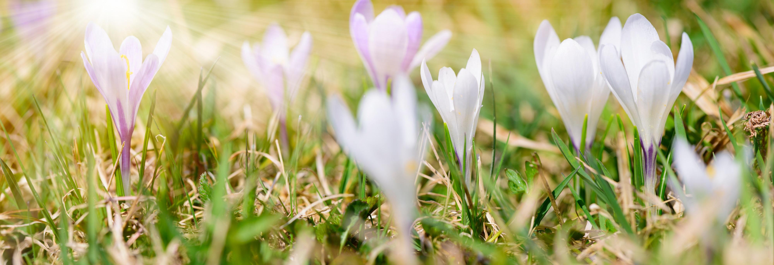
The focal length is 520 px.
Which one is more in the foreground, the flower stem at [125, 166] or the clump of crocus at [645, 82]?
clump of crocus
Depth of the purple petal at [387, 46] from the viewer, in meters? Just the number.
0.235
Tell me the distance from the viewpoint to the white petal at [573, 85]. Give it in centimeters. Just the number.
20.5
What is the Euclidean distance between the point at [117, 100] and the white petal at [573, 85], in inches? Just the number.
7.0
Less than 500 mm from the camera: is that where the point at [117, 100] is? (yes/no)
Yes
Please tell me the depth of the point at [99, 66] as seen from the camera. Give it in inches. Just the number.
7.4
